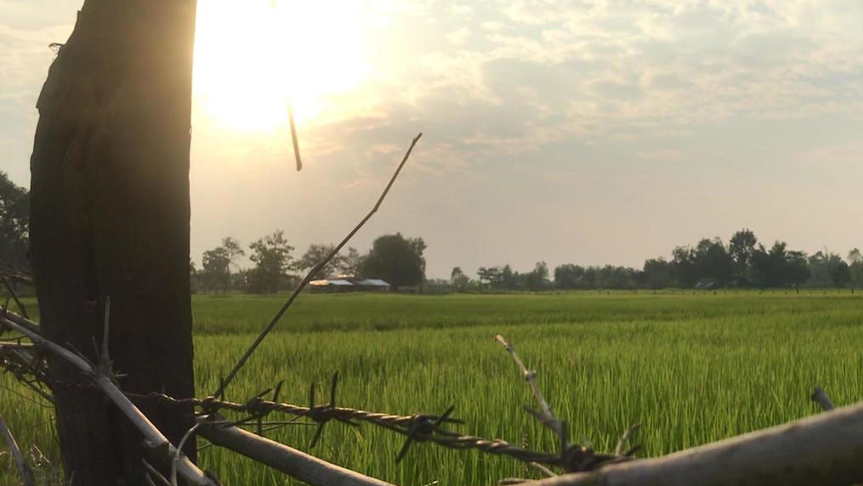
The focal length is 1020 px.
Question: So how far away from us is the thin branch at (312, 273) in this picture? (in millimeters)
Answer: about 829 millimeters

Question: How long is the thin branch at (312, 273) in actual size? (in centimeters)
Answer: about 26.5 centimeters

